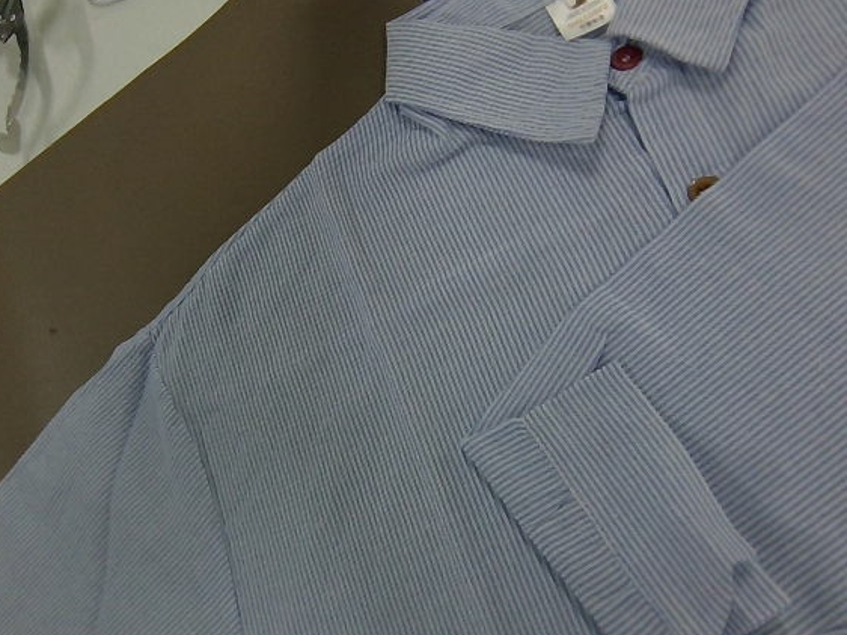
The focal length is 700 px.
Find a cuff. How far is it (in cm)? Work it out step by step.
Pixel: (591, 474)
Endpoints: (560, 579), (700, 474)
Apparent span = √((700 − 560)² + (579 − 474)²) = 175 px
Actual span ≈ 6.5 cm
Distance = focal length × actual span ÷ apparent span = 700 × 6.5 ÷ 175 = 26.0 cm
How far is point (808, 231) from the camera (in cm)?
25.9
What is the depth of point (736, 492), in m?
0.25
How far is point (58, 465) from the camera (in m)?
0.38
